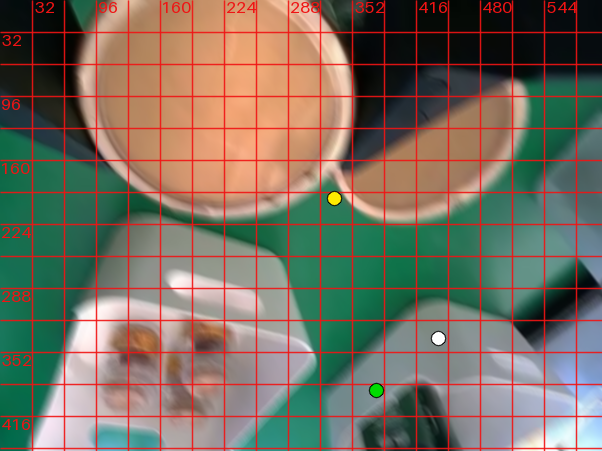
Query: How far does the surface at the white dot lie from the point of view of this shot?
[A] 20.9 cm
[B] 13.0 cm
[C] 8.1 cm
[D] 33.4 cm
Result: [D]
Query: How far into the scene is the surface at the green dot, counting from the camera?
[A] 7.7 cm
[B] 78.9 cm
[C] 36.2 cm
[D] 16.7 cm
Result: [C]
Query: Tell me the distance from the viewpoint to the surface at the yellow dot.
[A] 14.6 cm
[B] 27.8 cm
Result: [B]
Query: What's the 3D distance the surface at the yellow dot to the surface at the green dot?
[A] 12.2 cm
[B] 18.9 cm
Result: [B]
